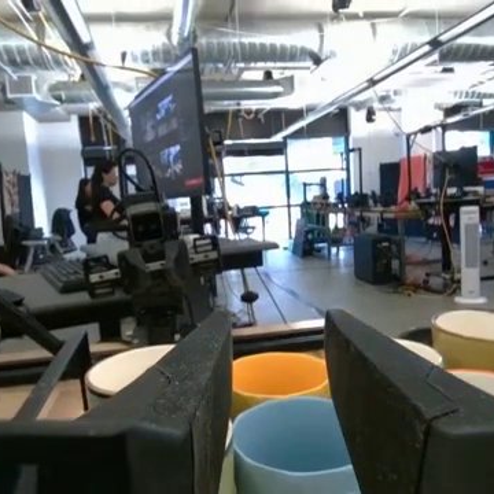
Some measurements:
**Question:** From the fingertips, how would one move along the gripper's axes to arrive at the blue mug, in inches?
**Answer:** right: 0.9 inches, down: 6.8 inches and forward: 5.5 inches

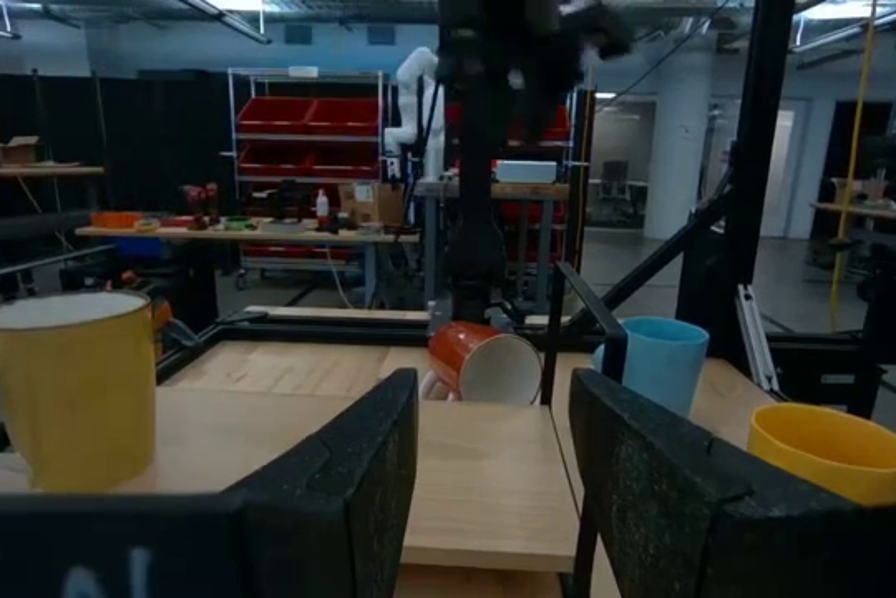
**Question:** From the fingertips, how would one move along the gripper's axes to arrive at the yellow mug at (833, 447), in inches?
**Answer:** right: 9.8 inches, down: 6.4 inches and forward: 8.5 inches

